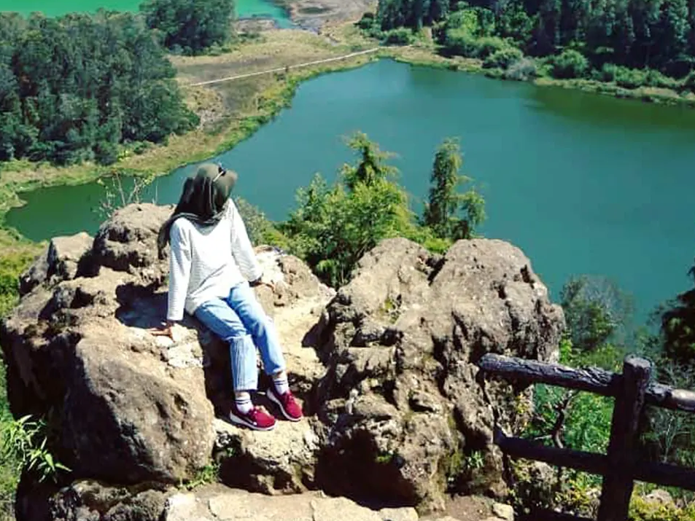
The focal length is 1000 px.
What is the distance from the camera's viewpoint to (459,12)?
225 feet

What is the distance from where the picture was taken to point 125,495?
4627mm

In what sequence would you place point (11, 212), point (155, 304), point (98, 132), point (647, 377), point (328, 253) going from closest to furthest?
1. point (647, 377)
2. point (155, 304)
3. point (328, 253)
4. point (11, 212)
5. point (98, 132)

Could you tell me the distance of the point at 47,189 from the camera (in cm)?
4434

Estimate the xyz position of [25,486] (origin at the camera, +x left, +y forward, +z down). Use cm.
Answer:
(161, 501, 113)

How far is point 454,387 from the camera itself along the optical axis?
4.91 metres

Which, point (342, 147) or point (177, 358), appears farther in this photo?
point (342, 147)

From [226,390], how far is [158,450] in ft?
1.91

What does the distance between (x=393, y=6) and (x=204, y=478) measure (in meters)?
67.1

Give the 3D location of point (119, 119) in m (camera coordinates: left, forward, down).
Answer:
(11.32, 49.37, -6.98)

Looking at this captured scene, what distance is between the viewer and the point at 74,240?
6836 mm

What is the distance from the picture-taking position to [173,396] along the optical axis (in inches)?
186

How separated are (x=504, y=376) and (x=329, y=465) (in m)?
0.95

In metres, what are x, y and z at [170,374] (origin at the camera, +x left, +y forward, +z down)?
(0.87, 4.94, 0.56)

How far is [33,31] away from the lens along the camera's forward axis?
49.9 metres

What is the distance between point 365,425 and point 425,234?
14.9 meters

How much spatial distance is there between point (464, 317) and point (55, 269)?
2.94 m

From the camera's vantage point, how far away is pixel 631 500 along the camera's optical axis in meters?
5.26

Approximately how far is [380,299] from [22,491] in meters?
2.10

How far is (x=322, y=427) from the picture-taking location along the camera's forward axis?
4.88 metres

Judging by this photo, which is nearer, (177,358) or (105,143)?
(177,358)

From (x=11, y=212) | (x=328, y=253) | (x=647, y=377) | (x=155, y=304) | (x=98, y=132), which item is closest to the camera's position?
(x=647, y=377)

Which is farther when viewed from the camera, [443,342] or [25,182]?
[25,182]
